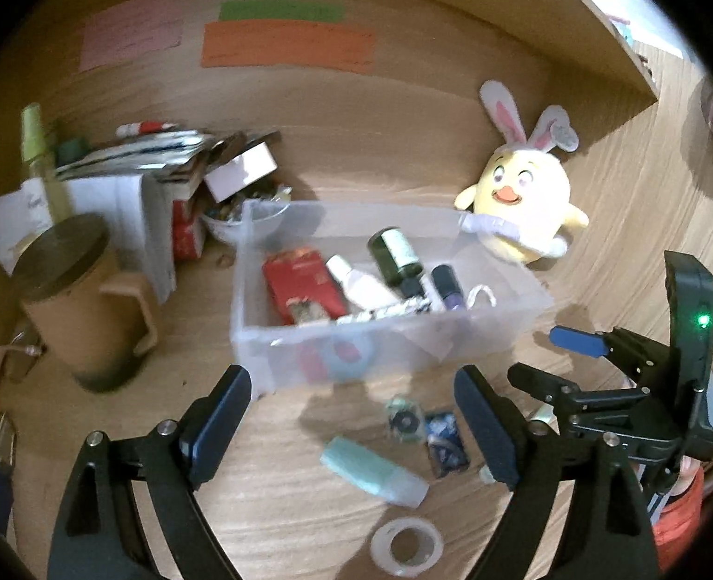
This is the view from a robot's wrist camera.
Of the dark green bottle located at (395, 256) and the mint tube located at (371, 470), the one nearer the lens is the mint tube.
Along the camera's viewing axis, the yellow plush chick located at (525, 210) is 32.2 cm out.
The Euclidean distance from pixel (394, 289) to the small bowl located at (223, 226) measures 18.7 cm.
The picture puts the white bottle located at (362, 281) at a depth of 27.9 cm.
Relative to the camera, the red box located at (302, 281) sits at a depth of 25.3 cm.
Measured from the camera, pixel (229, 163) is 25.1 cm away.
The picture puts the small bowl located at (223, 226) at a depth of 26.6 cm.
